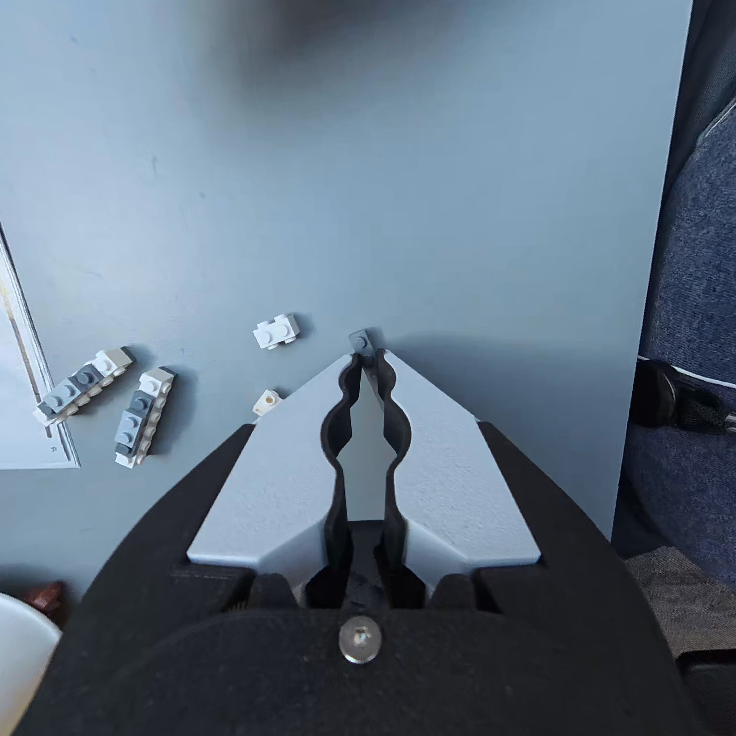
Depth-wise, point column 398, row 513 or point column 663, row 584: which comes first?
=> Point column 398, row 513.
Tell which is farther away: point column 688, row 312 or point column 22, row 528.
=> Point column 22, row 528.
Looking at this photo, is point column 680, row 358 farther from the camera than point column 703, row 75? (Y/N)
=> N.
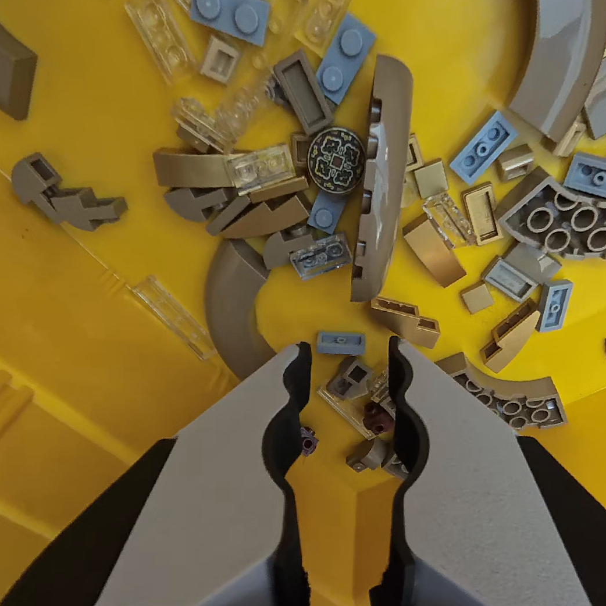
Depth-wise, point column 305, row 471 or point column 442, row 186: which comes first?
=> Point column 442, row 186.
Tell which is farther away: point column 54, row 602 or point column 255, row 304.
=> Point column 255, row 304.
Looking at this photo, is point column 253, row 568 farther from the camera than point column 118, row 32? (Y/N)
=> N.
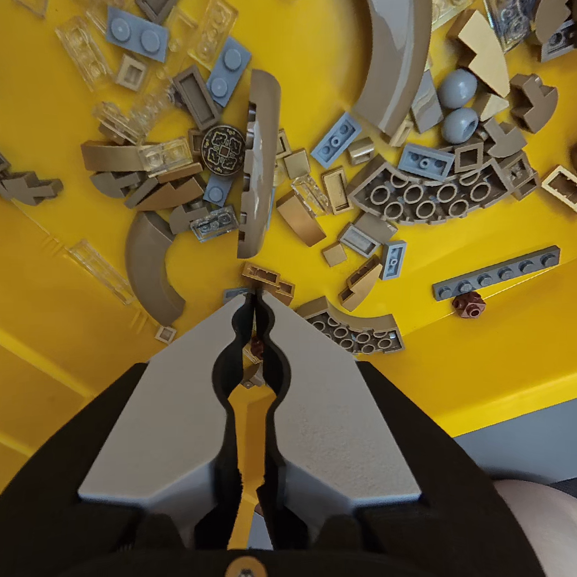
Depth-wise, point column 56, row 226 or point column 465, row 345: which comes first?
=> Point column 56, row 226.
Tell which is farther away: point column 86, row 68 or point column 455, row 330.
=> Point column 455, row 330.
Looking at this photo, is point column 17, row 150 farther from the camera than point column 316, row 292? (Y/N)
=> N.
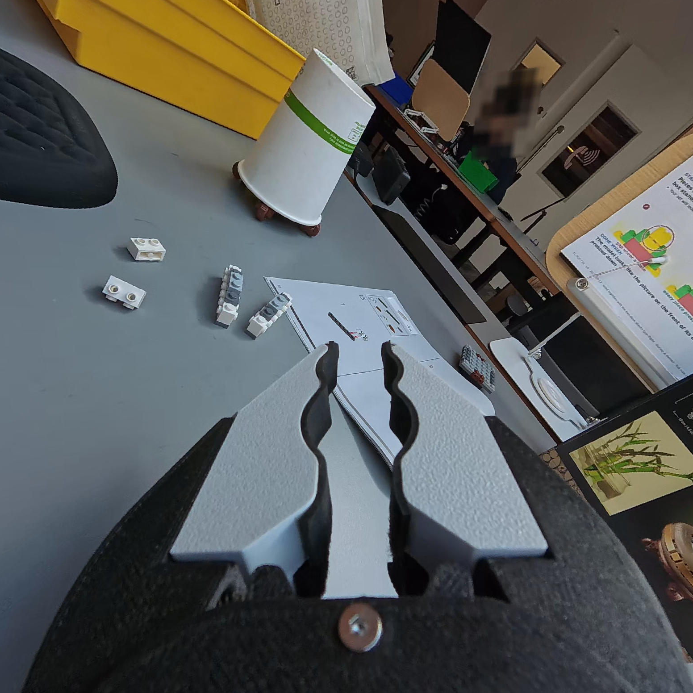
Depth-wise, point column 43, row 314 or point column 402, row 490: which comes first?
=> Point column 402, row 490.
Tell which is farther away: point column 413, row 396 or point column 159, row 78.
=> Point column 159, row 78.
Looking at this photo, is point column 39, row 359 farther from the camera than point column 426, row 244? (Y/N)
=> N.
